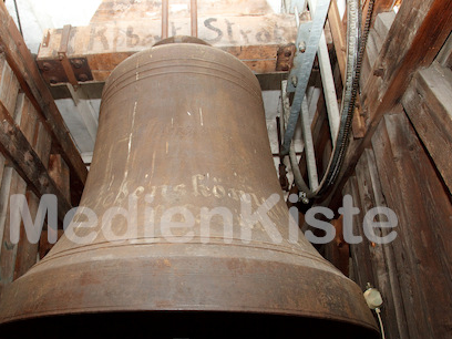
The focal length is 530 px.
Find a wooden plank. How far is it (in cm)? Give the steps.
Location: (147, 31)
Opposite edges: (39, 51), (296, 33)
Apparent size = √((296 − 39)² + (51 − 33)²) = 258 px
Actual size ≈ 121.2 cm
Depth = focal length × actual size ÷ apparent size = 530 × 121.2 ÷ 258 = 249.0 cm
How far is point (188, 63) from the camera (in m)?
1.923
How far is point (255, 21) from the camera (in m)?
2.528
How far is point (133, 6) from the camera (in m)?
2.747
